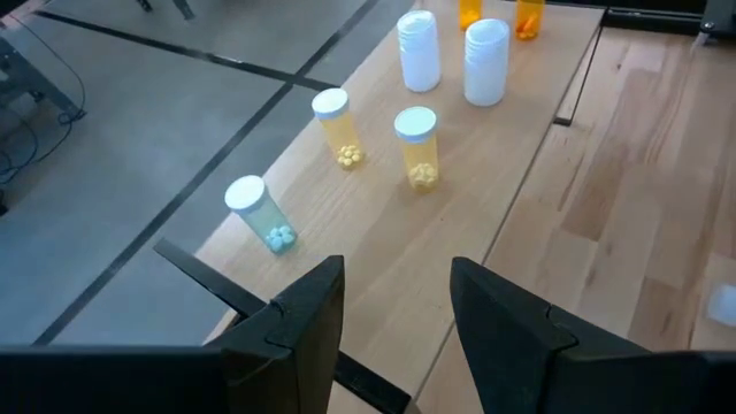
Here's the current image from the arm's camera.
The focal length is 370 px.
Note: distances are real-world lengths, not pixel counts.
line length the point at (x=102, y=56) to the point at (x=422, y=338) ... 354.0 centimeters
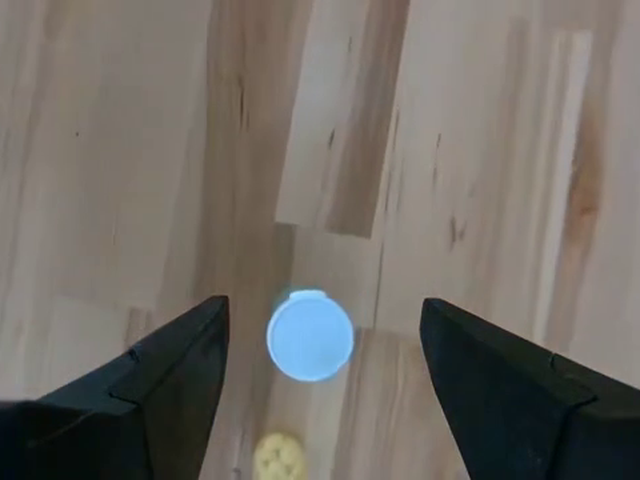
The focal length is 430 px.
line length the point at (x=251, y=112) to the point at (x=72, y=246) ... 10.3 centimeters
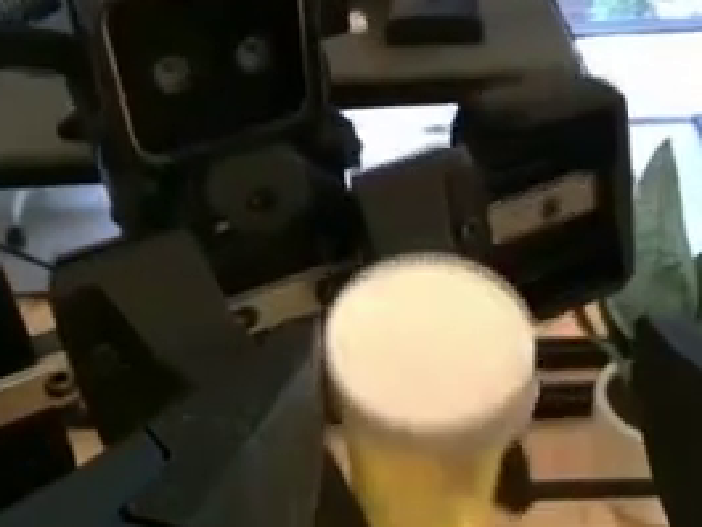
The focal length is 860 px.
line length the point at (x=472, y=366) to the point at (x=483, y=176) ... 10.3 centimeters
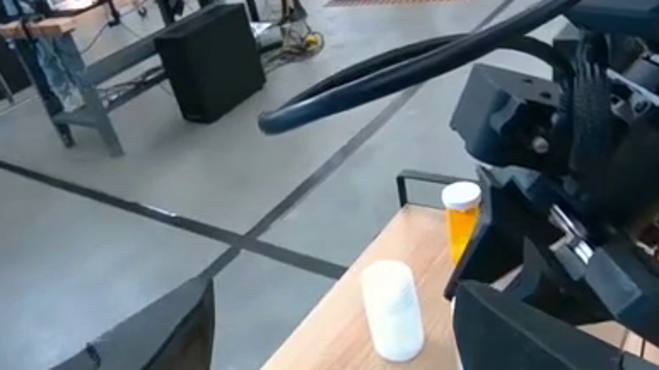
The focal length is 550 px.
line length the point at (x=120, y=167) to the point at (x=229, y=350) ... 177.6 centimeters
